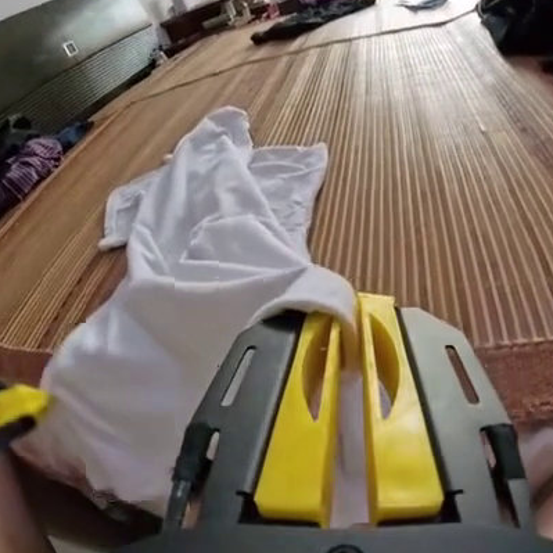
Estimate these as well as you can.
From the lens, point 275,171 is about 25.8 in away.
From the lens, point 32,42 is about 63.5 in away.
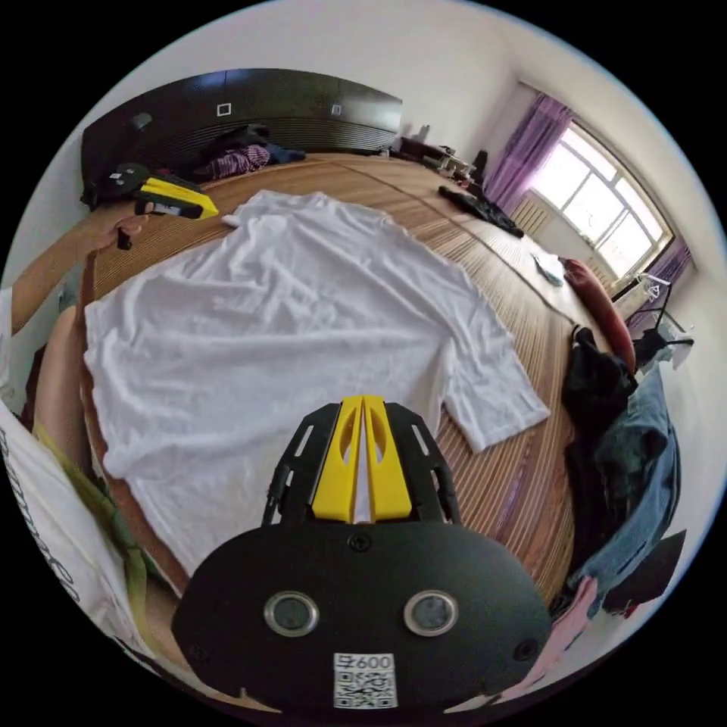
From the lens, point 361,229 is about 20.1 in away.
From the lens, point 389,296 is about 16.5 in away.
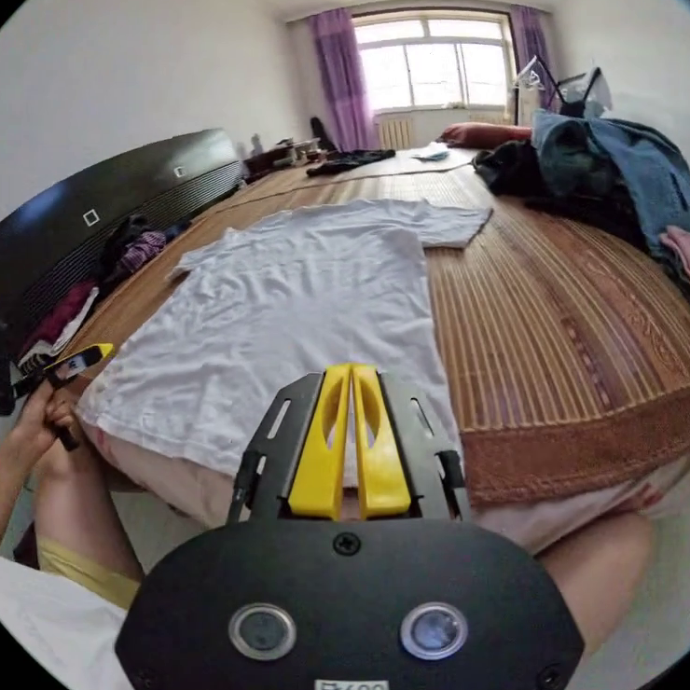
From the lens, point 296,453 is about 2.9 in away.
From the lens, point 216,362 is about 15.9 in away.
